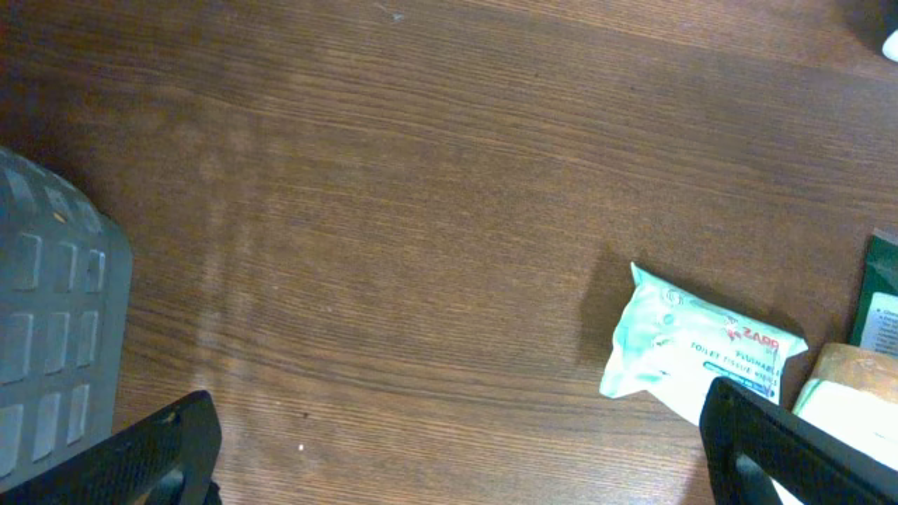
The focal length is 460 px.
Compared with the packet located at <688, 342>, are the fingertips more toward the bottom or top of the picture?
bottom

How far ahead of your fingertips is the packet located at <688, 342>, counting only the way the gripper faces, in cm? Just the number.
14.5

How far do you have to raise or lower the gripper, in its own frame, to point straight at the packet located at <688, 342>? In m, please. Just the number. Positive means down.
0.092

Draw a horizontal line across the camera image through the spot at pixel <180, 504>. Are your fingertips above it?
yes

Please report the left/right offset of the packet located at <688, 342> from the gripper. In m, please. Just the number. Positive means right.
0.140

